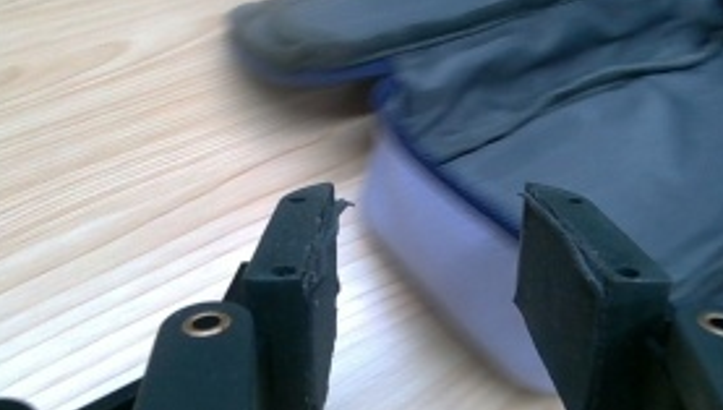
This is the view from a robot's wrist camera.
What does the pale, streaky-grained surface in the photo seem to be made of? Light-coloured wood
How far from the camera would you say the spot at (510, 105) is in centimetres? Around 22.1 centimeters
How far is it from the spot at (356, 212) over to the case near (656, 131) in centimetres? Around 12.3 centimeters
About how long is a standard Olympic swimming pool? 50 metres
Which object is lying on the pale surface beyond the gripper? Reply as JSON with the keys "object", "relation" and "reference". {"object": "blue-grey fabric item with a lavender side", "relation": "on", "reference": "pale wood-grain surface"}
Can you tell how far the case near (656, 131) is from the camera in centimetres? Around 21.7 centimeters
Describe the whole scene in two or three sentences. Two dark gripper fingers reach in from the bottom of the view. Beyond them, a soft dark blue-grey fabric item with a lavender side and blue edging lies on a pale wood-grain surface. The picture is somewhat blurry.
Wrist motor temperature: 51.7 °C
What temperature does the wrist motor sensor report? 51.7 °C
